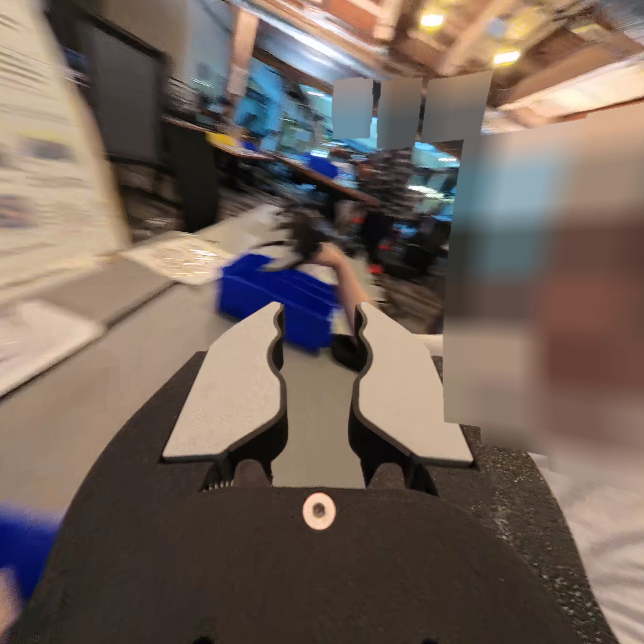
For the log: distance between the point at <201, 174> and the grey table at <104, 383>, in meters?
1.28 m
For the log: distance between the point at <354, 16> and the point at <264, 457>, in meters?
6.45 m
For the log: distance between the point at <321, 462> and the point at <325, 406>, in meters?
0.11 m
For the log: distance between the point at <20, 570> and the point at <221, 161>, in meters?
5.53 m
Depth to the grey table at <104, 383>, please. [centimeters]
39 cm
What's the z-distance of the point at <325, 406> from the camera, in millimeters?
521 mm
